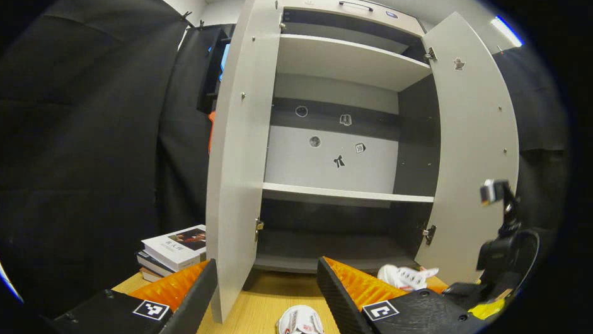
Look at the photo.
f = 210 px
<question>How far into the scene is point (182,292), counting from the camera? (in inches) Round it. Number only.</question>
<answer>3</answer>
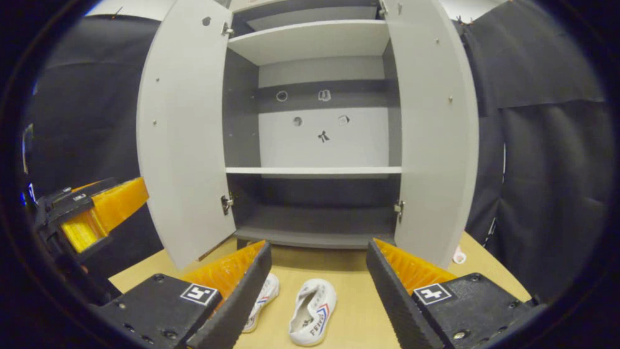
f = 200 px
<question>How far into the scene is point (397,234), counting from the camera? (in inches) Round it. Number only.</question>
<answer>17</answer>
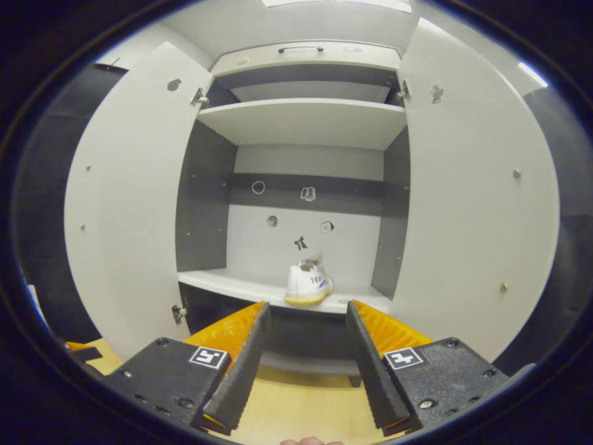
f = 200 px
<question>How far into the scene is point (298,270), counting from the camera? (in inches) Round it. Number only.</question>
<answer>12</answer>
